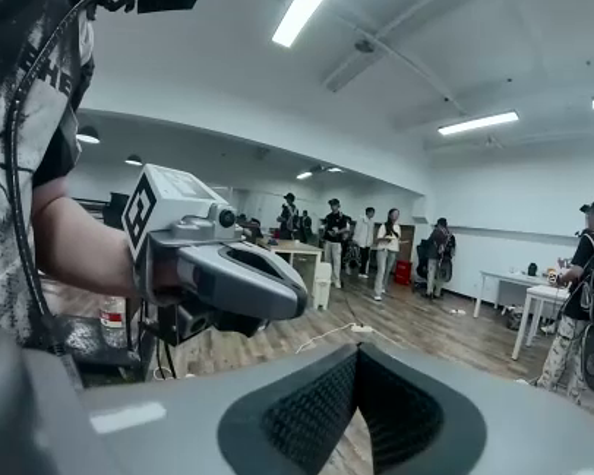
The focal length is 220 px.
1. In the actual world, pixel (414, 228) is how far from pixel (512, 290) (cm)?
approx 257.8 centimeters
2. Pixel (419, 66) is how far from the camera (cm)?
Close to 209.6 centimeters.
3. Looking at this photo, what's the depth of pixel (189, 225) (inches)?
Estimated at 7.9 inches.
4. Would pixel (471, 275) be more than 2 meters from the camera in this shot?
yes
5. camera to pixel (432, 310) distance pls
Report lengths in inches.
It's 112.5 inches away.
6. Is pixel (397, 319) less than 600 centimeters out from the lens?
yes
